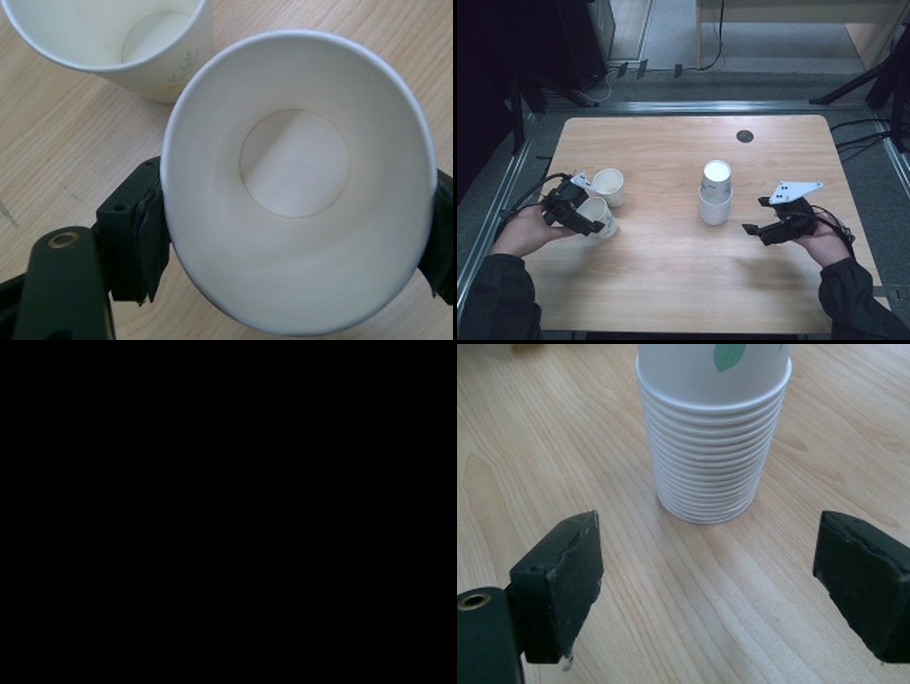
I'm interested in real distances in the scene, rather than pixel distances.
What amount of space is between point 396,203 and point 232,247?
0.052 meters

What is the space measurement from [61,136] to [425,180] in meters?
0.185

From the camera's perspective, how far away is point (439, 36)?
6.56 inches

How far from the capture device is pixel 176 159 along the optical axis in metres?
0.088

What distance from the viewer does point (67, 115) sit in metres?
0.186

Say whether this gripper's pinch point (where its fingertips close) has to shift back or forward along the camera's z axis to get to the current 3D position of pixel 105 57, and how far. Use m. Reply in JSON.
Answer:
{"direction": "forward", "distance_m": 0.055}

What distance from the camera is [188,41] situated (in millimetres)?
108

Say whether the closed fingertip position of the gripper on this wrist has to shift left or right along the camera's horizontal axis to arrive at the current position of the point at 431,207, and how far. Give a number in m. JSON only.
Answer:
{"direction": "right", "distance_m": 0.035}

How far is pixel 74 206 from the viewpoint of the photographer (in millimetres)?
183

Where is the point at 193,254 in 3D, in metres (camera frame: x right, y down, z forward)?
(-0.009, 0.023, 0.086)

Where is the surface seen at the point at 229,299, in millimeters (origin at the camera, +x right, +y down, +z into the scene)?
(1, 34, 81)

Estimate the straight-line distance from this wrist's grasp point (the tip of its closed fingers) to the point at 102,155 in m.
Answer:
0.116

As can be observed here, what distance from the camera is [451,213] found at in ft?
0.225

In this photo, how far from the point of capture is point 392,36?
16.9 cm

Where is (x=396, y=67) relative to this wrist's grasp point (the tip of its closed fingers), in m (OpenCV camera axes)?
(0.079, -0.061, 0.058)

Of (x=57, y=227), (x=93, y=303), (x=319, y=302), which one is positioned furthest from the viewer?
(x=57, y=227)

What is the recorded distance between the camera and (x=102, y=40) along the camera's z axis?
0.544 ft

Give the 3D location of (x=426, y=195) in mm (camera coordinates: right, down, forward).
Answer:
(53, 7, 76)

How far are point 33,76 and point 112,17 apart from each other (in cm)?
6.1

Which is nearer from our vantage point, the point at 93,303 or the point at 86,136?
the point at 93,303

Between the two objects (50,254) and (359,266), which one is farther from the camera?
(359,266)

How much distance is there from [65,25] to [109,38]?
0.145 feet

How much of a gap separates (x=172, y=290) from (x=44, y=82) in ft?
0.467

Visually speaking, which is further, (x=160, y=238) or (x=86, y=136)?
(x=86, y=136)

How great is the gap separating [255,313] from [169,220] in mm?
34

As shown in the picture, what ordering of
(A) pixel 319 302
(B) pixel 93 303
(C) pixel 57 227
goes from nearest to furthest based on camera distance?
(B) pixel 93 303
(A) pixel 319 302
(C) pixel 57 227

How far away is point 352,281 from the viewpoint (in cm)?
8.4
